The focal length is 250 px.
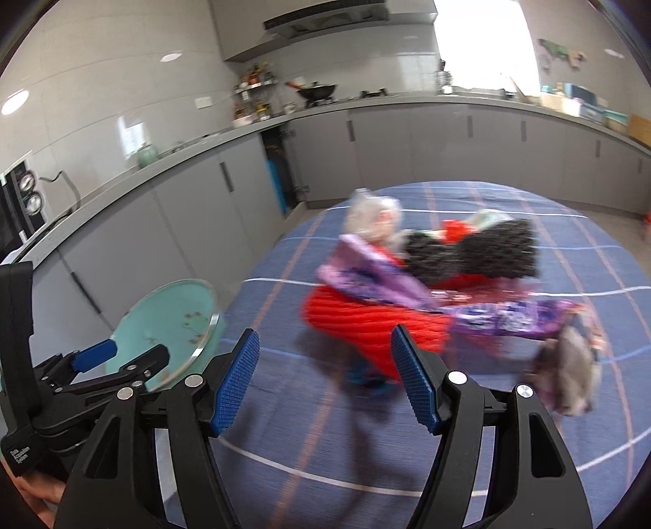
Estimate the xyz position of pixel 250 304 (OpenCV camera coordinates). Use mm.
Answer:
(-76, 40, 263)

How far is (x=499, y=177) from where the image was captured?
1.371 meters

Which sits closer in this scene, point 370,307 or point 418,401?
point 418,401

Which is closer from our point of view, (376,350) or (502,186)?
(376,350)

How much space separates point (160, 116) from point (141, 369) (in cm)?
167.7

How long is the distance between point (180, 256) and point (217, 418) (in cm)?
91.3

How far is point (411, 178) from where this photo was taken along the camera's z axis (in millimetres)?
1611

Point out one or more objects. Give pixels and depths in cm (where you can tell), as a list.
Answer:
- wall tiles (122, 102)
- purple wrapper (501, 318): 13.0 cm
- black netting (488, 248): 15.6 cm
- red netting (366, 322): 14.7 cm

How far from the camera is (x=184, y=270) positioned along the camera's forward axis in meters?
0.848

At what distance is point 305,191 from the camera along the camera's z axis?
6.217 feet

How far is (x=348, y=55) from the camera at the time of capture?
1.547 m

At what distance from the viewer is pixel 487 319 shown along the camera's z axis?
13.4 cm

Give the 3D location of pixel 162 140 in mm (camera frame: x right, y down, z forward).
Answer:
(-989, -789, 1182)

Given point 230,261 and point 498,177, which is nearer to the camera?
point 230,261

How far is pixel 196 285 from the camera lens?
0.363 meters

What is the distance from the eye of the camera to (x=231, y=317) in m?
0.252

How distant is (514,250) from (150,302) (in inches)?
19.69

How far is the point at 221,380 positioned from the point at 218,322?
0.229m
